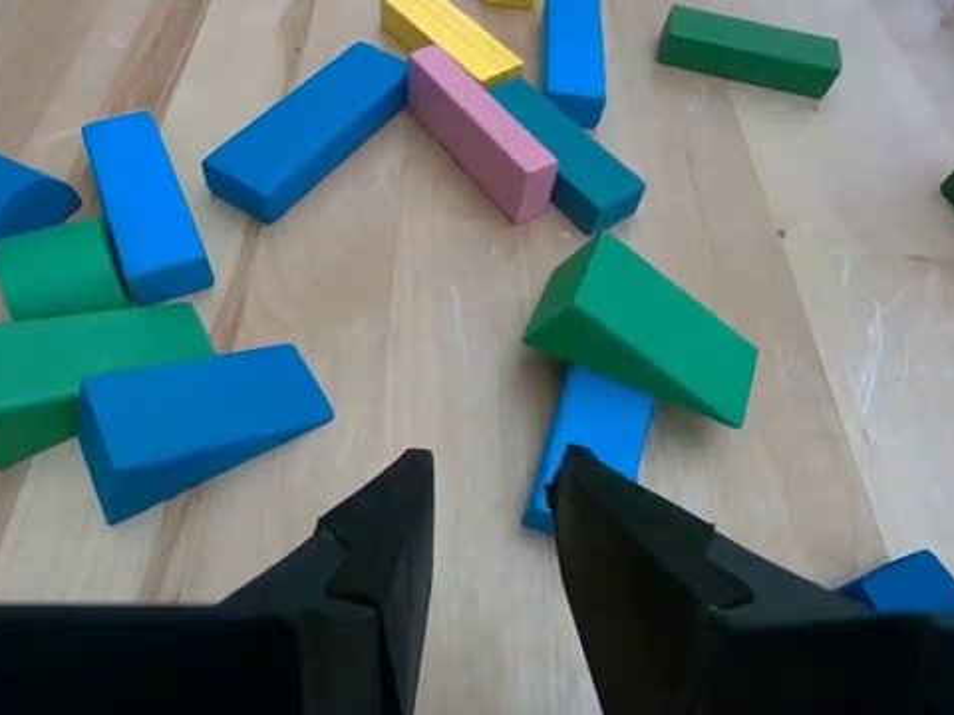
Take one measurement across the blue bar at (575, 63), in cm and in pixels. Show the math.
Real size ~ 2.5 cm
Opposite edges: (543, 63), (603, 63)
Apparent size = 603 - 543 = 60 px
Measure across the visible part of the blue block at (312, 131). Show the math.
Real size ~ 3.1 cm
Opposite edges: (284, 99), (339, 161)
Apparent size = sqrt((339 - 284)**2 + (161 - 99)**2) = 83 px
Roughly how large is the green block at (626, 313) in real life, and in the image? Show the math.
Real size ~ 6.4 cm
Opposite edges: (548, 281), (753, 367)
Apparent size = sqrt((753 - 548)**2 + (367 - 281)**2) = 222 px
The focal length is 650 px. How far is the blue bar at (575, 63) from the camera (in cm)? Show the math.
Distance from the camera = focal length * real size / apparent size = 650 * 2.5 / 60 = 27.1 cm
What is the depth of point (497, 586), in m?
0.16
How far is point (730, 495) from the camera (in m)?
0.18
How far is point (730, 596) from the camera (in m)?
0.06
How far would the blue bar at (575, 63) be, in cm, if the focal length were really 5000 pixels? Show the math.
Distance from the camera = focal length * real size / apparent size = 5000 * 2.5 / 60 = 208.3 cm
